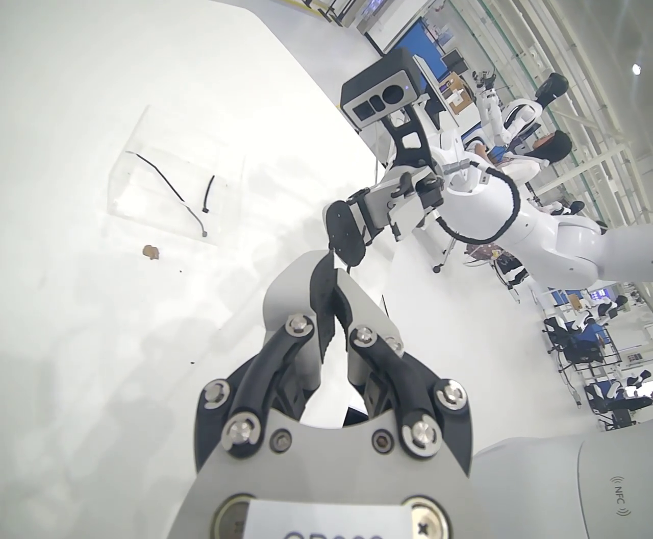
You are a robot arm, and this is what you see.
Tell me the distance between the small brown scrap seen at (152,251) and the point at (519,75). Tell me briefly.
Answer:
Around 5.83 m, point to point.
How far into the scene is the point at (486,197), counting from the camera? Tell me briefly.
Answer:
Somewhere near 0.31 m.
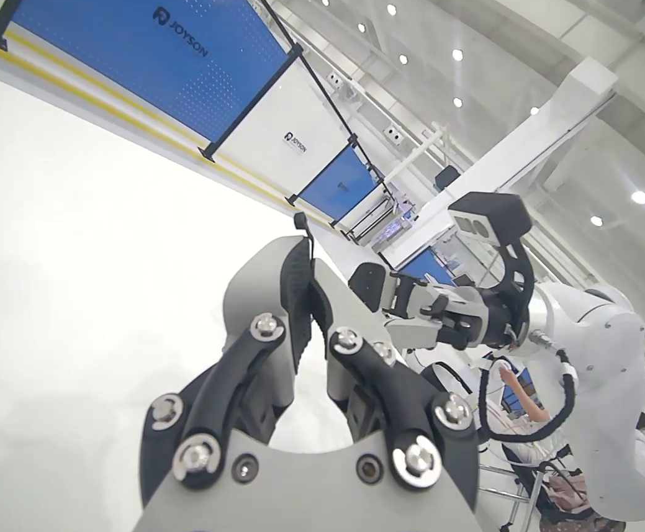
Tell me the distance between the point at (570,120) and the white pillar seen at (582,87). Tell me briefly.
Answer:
Around 0.35 m, point to point.
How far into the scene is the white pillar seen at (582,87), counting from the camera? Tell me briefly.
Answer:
Somewhere near 3.01 m.
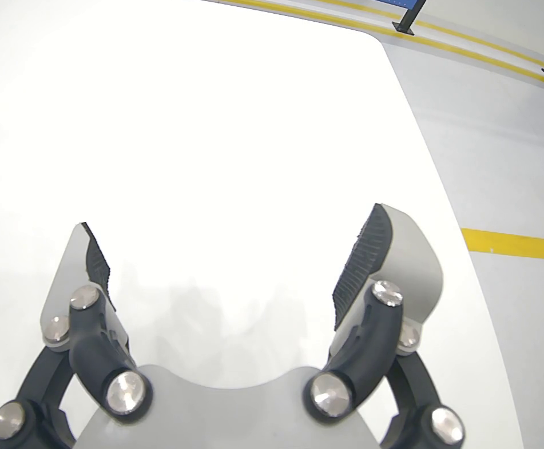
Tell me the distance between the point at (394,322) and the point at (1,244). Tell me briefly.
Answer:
Around 0.24 m, point to point.
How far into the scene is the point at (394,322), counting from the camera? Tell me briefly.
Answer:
Somewhere near 0.08 m.
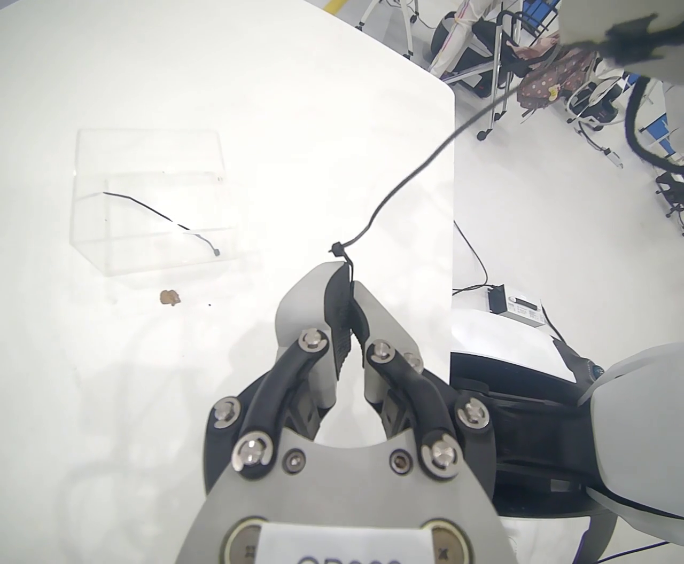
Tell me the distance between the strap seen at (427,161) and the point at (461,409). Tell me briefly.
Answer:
Around 0.35 m, point to point.
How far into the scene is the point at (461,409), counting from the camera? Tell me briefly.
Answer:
Somewhere near 0.07 m.
